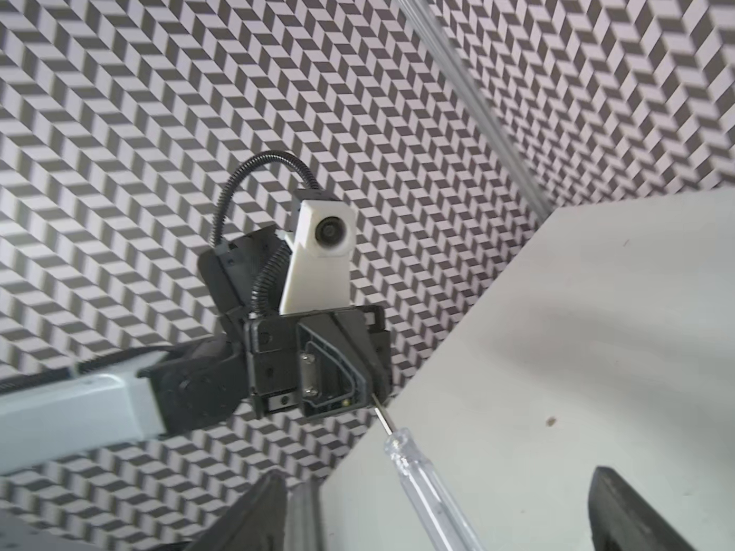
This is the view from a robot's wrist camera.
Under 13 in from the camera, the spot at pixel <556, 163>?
No

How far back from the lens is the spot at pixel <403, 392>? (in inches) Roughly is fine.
Approx. 26 in

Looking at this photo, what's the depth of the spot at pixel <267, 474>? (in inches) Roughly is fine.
Approx. 4 in

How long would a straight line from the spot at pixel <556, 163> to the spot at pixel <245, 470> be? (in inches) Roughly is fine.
Approx. 32 in

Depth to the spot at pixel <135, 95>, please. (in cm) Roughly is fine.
Approx. 61 cm

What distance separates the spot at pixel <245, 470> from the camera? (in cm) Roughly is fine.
Approx. 71 cm

